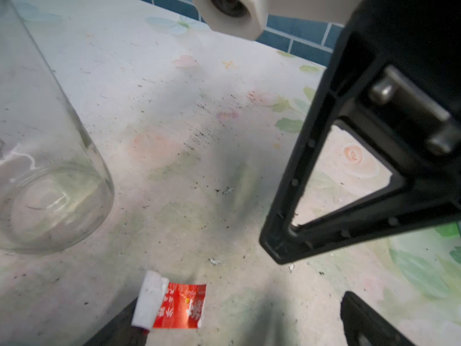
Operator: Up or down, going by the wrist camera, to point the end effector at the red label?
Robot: Down
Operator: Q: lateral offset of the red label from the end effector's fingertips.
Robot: 3.5cm left
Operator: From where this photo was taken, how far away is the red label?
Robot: 10.2cm
